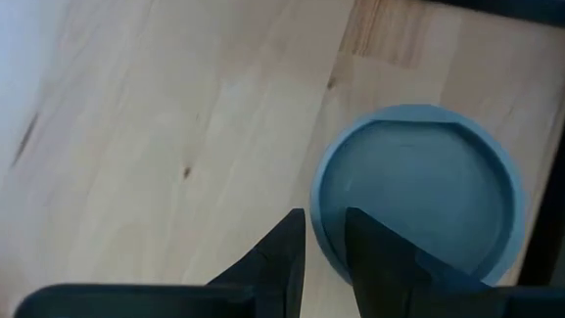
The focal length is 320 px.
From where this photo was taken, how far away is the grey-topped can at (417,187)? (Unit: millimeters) Maybe 118 mm.
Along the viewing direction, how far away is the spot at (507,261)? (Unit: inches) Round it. I'd estimate 4 in.
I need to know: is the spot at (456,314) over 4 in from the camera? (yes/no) No
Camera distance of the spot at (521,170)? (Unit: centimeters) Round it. Depth: 12 cm.
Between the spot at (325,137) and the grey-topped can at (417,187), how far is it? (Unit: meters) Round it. roughly 0.04 m
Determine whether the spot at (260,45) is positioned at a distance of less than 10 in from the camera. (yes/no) Yes
